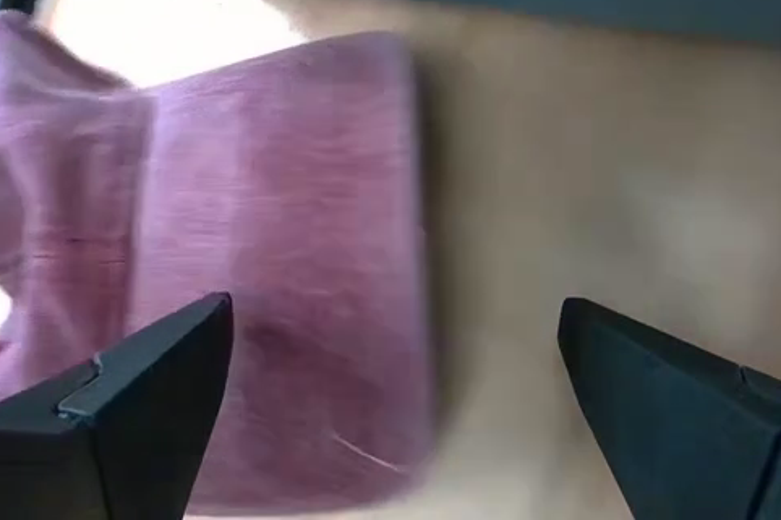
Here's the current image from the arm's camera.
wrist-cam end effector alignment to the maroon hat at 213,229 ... Left by 4.6 cm, up by 1.3 cm.
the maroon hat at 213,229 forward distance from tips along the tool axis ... 2.3 cm.
